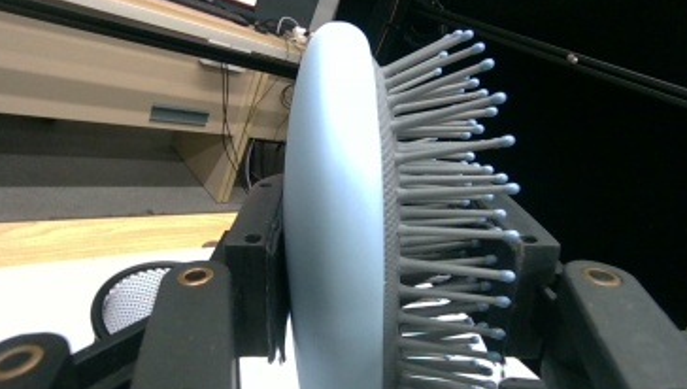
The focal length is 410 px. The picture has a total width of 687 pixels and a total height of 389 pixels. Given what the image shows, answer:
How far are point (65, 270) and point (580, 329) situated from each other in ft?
1.33

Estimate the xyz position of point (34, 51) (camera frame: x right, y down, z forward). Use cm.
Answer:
(-85.8, -39.6, 109.2)

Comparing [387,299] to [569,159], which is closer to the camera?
[387,299]

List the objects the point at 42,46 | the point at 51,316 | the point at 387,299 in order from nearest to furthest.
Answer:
the point at 387,299 → the point at 51,316 → the point at 42,46

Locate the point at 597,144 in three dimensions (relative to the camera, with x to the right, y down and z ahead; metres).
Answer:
(0.661, -0.131, 1.080)

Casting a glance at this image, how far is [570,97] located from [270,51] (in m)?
1.00

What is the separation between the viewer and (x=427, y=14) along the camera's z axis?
1.37m

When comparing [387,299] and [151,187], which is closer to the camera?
[387,299]

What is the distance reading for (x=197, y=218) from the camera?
536 mm

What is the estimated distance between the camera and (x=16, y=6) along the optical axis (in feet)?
2.55

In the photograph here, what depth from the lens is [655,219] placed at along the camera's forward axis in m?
1.02

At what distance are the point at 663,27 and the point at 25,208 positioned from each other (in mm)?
1859

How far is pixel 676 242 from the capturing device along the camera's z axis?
100.5 centimetres

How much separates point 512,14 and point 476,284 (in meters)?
1.35

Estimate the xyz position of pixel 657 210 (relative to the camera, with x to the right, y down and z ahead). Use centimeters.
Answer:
(76.6, 3.9, 101.7)

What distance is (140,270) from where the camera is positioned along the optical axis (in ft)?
0.83

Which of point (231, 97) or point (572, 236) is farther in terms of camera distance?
point (231, 97)

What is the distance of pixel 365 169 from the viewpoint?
0.07m

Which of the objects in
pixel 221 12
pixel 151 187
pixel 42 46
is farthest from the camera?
pixel 151 187

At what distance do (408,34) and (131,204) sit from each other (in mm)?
1197

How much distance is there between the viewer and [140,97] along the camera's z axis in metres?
1.34

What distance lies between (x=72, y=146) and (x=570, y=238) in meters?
1.89

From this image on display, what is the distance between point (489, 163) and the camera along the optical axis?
1.31 m
